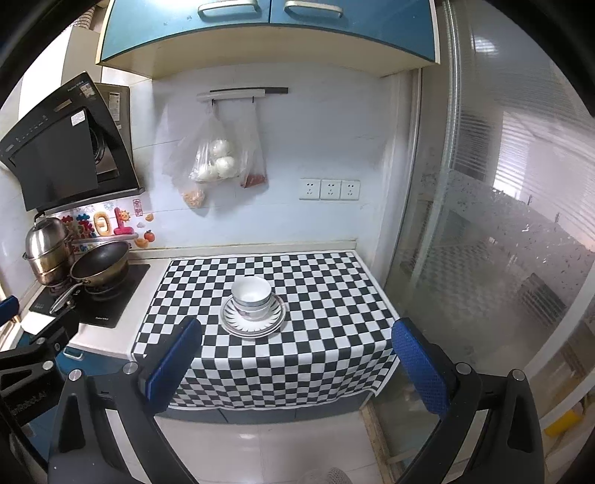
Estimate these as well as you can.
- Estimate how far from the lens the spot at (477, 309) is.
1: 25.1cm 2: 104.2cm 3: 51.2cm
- 3
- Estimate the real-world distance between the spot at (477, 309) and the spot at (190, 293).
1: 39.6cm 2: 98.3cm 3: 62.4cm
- 2
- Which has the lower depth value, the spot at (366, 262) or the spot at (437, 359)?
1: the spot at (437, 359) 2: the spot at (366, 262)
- 1
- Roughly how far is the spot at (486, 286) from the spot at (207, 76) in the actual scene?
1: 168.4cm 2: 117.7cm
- 2
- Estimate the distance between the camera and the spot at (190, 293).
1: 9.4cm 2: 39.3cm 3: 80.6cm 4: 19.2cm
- 3
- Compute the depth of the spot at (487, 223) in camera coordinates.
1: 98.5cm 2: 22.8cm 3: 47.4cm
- 3
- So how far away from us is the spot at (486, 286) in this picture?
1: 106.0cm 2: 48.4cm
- 2
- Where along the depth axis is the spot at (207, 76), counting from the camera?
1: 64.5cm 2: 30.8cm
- 1
